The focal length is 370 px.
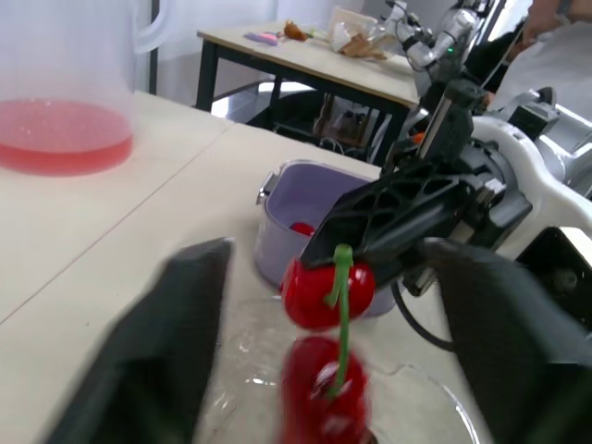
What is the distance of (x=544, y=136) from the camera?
0.579ft

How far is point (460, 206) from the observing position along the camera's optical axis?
133 millimetres

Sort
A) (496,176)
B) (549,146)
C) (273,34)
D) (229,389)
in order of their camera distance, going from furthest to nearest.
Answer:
(273,34) > (229,389) > (549,146) > (496,176)

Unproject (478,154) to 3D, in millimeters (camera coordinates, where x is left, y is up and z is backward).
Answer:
(-72, 27, -145)

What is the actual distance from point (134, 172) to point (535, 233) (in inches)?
16.57

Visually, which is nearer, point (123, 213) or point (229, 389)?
point (229, 389)

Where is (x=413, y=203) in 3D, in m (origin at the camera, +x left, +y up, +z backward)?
(-0.040, 0.006, -0.125)

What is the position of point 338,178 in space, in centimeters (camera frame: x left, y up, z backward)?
(-4.5, 5.0, -40.9)

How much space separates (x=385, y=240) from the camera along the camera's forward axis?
115 millimetres

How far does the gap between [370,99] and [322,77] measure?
0.541 feet

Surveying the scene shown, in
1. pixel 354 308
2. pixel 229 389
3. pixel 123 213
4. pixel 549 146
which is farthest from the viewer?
pixel 123 213

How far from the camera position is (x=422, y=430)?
9.85 inches

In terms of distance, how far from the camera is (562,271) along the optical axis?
12.3 centimetres

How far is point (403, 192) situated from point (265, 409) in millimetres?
180

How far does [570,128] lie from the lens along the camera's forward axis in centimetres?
18.5

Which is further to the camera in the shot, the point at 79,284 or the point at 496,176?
the point at 79,284

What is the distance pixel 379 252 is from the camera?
114mm

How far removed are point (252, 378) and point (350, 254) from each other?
0.603ft

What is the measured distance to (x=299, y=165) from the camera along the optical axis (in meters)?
0.394

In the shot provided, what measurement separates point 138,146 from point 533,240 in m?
0.481

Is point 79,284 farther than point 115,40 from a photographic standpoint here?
No

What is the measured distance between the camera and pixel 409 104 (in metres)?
1.099
